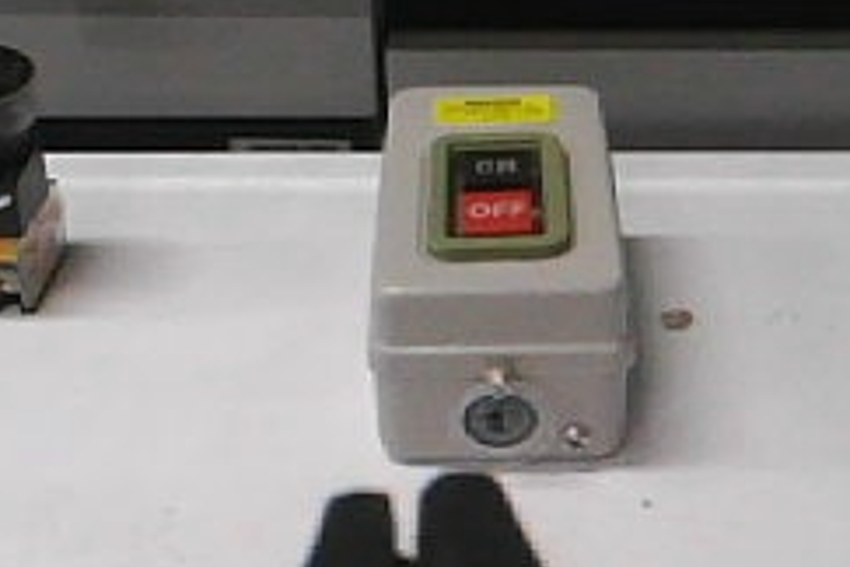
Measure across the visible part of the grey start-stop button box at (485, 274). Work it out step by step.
Actual size ≈ 5.5 cm
Edges: (372, 274), (624, 274)
Apparent size = 624 − 372 = 252 px
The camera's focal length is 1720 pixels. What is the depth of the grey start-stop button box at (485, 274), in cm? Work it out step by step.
Depth = focal length × actual size ÷ apparent size = 1720 × 5.5 ÷ 252 = 37.5 cm
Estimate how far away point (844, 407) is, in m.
0.412
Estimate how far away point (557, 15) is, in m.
0.525
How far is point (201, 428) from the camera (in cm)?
41.5
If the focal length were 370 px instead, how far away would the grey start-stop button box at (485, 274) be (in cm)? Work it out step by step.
Depth = focal length × actual size ÷ apparent size = 370 × 5.5 ÷ 252 = 8.1 cm
